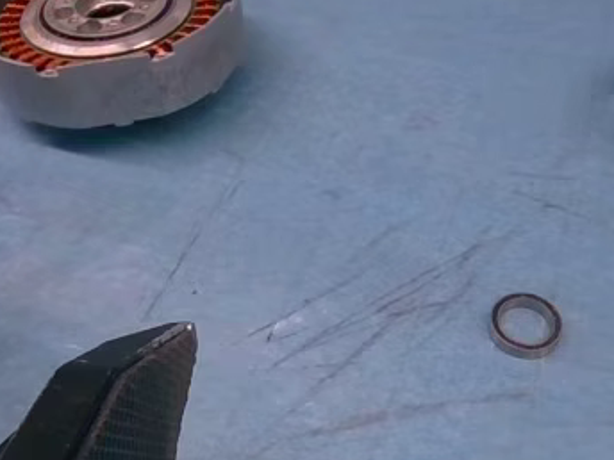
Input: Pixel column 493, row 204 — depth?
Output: Looks like 23.5 cm.
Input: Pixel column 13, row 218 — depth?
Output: Looks like 23.7 cm.
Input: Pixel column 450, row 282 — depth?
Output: Looks like 21.3 cm.
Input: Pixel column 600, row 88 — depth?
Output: Looks like 27.4 cm.
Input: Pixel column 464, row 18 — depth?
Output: Looks like 30.9 cm.
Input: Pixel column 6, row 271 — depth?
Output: Looks like 22.1 cm.
